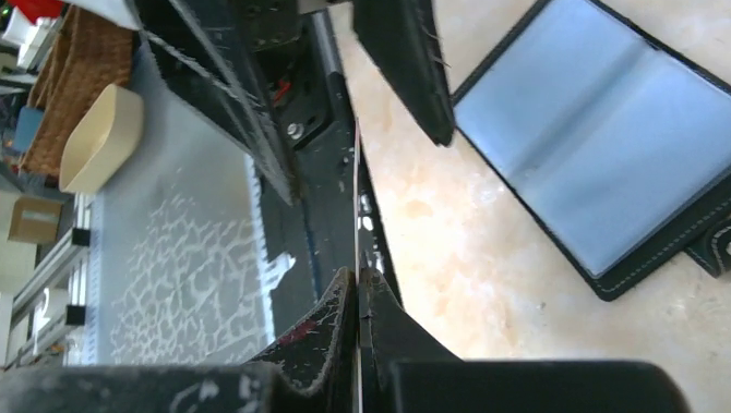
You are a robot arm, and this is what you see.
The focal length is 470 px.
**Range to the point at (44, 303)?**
72.4cm.

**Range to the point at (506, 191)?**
27.1cm.

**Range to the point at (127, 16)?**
34.8cm.

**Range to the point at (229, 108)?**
16.6cm.

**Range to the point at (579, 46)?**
25.2cm.

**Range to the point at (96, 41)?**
67.9cm.

